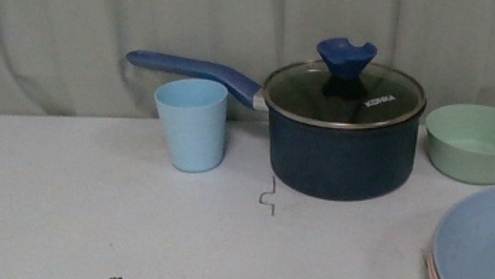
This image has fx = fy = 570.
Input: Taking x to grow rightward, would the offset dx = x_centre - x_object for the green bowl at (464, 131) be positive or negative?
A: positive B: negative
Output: B: negative
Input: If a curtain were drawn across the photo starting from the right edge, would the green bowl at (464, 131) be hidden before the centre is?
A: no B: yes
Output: B: yes
